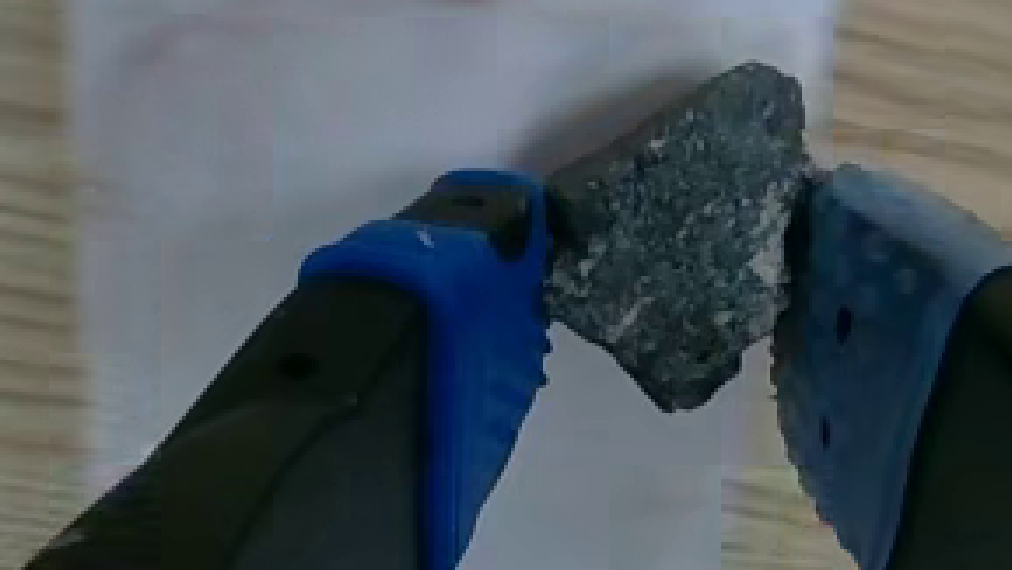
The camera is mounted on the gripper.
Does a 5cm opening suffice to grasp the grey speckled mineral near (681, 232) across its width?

Yes.

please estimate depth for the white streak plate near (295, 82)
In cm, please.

About 12.0cm.

